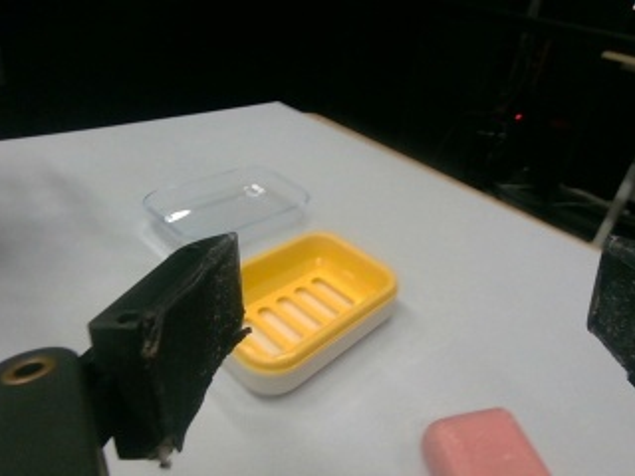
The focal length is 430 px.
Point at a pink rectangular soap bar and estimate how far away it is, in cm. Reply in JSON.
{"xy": [477, 445], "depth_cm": 22.2}
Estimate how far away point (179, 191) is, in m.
0.45
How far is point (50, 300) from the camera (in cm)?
30.3
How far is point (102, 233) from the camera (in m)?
0.38
